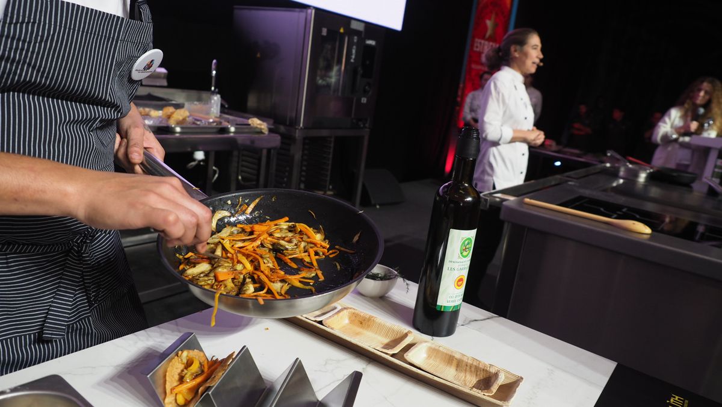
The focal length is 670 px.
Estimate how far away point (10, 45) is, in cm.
92.4
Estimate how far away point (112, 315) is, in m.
1.098
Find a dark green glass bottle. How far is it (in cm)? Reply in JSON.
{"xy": [450, 243], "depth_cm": 101.8}
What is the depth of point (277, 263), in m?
0.960
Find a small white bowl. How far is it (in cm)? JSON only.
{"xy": [378, 284], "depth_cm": 114.3}
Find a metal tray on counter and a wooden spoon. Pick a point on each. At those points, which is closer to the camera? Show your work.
Metal tray on counter: pixel (198, 129), depth ≈ 229.7 cm
Wooden spoon: pixel (594, 217), depth ≈ 163.3 cm
Depths: 163.3 < 229.7
Closer: wooden spoon
